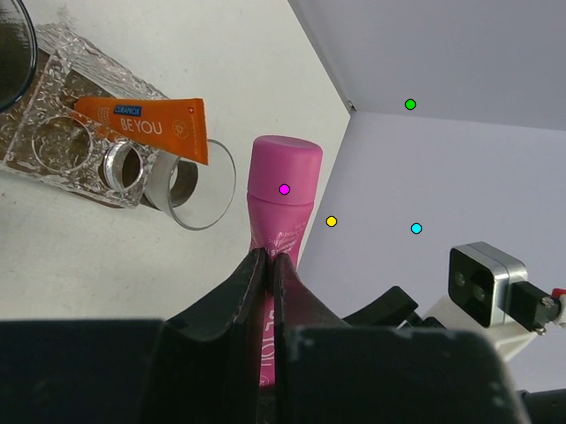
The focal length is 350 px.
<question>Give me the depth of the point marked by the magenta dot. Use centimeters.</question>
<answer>13.3</answer>
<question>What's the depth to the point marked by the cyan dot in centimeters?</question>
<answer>75.5</answer>
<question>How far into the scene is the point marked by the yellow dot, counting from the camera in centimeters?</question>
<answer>84.8</answer>
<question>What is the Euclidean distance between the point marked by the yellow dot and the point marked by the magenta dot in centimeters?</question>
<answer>72.5</answer>
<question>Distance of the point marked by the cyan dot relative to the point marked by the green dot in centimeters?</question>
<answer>28.2</answer>
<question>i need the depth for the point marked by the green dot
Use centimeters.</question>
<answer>78.7</answer>
